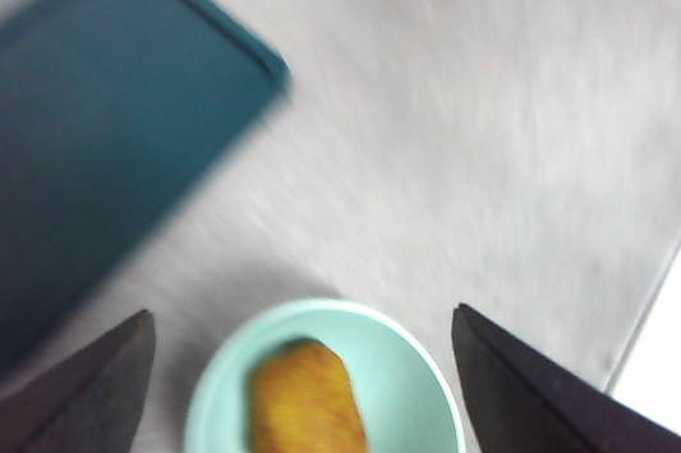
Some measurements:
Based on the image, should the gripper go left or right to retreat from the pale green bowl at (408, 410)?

left

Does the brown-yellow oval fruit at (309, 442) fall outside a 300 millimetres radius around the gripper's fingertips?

no

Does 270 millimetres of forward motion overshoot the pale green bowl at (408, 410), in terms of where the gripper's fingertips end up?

yes

